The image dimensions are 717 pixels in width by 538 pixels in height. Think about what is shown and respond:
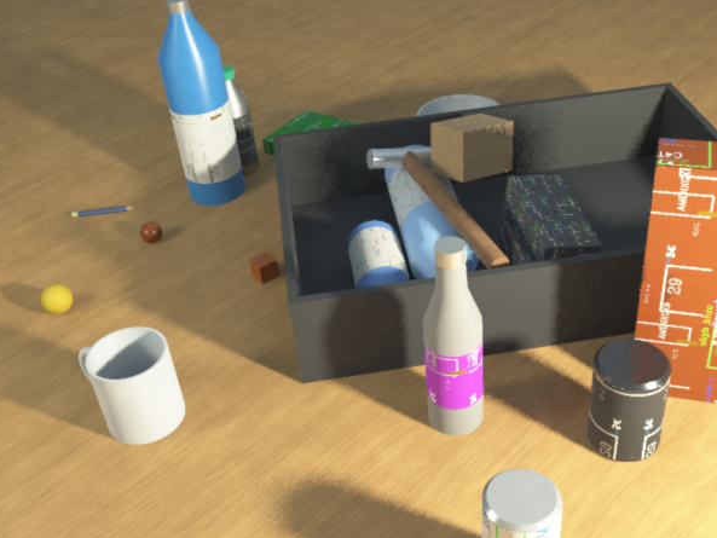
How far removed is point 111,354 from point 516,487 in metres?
0.496

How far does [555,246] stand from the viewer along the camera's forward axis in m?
1.027

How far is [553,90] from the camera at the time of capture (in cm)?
159.5

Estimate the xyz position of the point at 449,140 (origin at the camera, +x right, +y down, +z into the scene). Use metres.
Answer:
(0.121, -0.171, 1.177)

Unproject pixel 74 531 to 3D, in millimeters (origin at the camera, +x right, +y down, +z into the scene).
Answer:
(-286, 264, 898)

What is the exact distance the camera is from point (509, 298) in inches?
39.42

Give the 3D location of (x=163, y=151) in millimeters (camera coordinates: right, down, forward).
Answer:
(-336, -203, 1534)

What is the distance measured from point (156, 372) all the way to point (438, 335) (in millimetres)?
306

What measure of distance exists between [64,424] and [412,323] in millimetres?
415

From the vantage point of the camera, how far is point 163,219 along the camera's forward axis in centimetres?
135.8

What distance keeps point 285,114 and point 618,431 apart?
94.2cm

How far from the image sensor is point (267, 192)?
1394 millimetres

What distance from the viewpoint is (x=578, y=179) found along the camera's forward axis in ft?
4.394

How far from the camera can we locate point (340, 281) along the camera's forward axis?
118.8 cm

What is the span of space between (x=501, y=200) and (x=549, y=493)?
65.2 centimetres

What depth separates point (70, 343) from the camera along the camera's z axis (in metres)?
1.137

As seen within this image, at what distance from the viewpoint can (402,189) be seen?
48.02 inches

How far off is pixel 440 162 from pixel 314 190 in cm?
22.5
